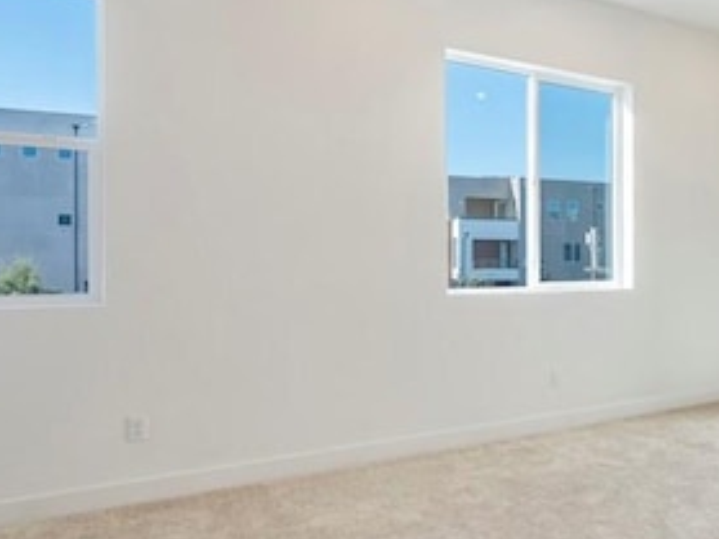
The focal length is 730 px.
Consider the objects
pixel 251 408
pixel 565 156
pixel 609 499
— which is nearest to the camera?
pixel 609 499

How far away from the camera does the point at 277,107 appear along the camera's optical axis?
384 centimetres

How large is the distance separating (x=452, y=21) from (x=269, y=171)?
1405 millimetres

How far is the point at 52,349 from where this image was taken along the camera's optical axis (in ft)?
11.6

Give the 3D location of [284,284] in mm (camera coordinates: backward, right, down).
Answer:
(-3865, -331, 78)

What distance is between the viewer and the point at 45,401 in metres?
3.52

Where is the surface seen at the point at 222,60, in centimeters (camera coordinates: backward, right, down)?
(-374, -60, -99)

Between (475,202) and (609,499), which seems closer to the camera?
(609,499)

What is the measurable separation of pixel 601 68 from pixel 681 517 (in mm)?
3013

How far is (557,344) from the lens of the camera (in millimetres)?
4568

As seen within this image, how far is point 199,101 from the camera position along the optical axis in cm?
370

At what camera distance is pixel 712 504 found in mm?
3067

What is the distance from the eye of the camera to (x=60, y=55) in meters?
3.63

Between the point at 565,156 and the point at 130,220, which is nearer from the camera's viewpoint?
the point at 130,220

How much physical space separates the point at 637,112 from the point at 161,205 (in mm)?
3128

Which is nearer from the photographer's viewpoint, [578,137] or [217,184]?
[217,184]

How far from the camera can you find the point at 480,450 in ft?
13.7

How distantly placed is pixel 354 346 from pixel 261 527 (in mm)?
1085

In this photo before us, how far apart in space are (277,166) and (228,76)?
18.5 inches

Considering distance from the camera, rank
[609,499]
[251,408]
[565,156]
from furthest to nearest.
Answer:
[565,156] → [251,408] → [609,499]

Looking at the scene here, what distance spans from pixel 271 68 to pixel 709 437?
10.7ft

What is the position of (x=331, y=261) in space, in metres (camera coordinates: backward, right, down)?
(-3.96, -0.11, -0.04)

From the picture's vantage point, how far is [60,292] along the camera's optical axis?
3618 millimetres
